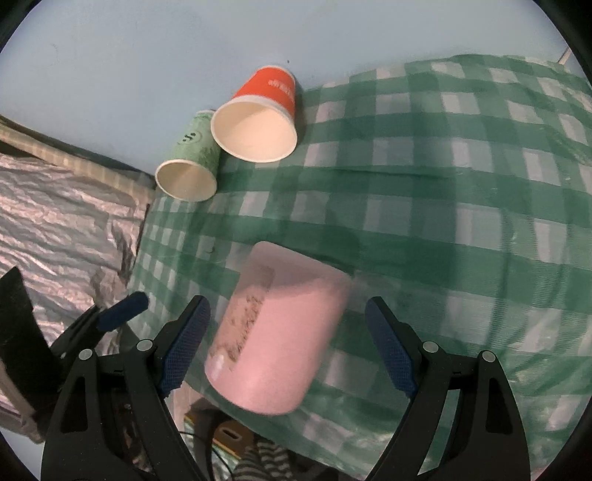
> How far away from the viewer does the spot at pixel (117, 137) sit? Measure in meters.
Approximately 0.383 meters.
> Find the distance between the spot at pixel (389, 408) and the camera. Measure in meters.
Approximately 0.113 meters.
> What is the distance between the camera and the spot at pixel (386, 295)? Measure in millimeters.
Approximately 142 millimeters.
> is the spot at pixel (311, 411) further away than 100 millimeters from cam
Yes.
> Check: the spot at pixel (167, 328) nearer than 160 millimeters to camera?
Yes.
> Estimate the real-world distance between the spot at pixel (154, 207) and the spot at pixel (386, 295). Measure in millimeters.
Approximately 482 millimeters.
